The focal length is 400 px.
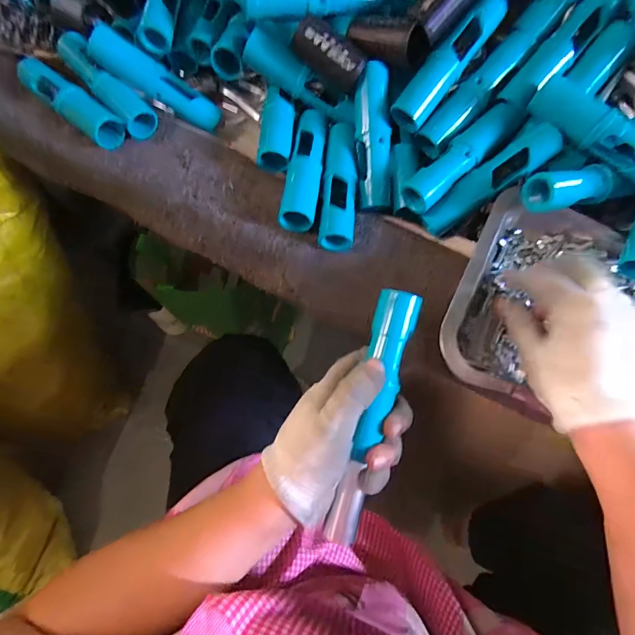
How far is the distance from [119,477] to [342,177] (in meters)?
0.890

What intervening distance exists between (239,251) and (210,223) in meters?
0.035

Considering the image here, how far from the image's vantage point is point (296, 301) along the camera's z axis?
354mm

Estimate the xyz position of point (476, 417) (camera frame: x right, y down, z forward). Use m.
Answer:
(0.371, 0.232, 0.921)

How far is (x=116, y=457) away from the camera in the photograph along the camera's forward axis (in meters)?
0.892

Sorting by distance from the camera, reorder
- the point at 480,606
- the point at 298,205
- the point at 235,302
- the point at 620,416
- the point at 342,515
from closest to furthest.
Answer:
1. the point at 620,416
2. the point at 342,515
3. the point at 298,205
4. the point at 480,606
5. the point at 235,302

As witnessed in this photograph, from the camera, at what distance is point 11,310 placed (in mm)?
525

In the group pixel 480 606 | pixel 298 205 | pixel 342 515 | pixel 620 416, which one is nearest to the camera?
pixel 620 416

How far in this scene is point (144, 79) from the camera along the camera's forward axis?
14.78 inches

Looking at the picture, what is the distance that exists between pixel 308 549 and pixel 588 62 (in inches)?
20.88

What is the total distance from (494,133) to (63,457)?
880 mm

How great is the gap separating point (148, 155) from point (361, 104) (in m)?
0.203

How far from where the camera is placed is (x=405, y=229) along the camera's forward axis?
36.1 centimetres

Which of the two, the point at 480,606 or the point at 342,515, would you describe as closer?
the point at 342,515

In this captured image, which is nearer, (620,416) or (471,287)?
(620,416)

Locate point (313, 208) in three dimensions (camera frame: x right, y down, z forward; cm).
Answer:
(-0.4, -9.3, 33.8)

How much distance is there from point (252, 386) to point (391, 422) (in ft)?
0.978

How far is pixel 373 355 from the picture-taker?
0.276 metres

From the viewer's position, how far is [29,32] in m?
0.403

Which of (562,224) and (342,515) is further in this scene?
(562,224)

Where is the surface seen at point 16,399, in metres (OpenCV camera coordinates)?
(-0.495, 0.134, 0.650)

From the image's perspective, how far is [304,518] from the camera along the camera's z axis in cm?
24.9

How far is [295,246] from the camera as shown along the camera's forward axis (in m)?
0.343
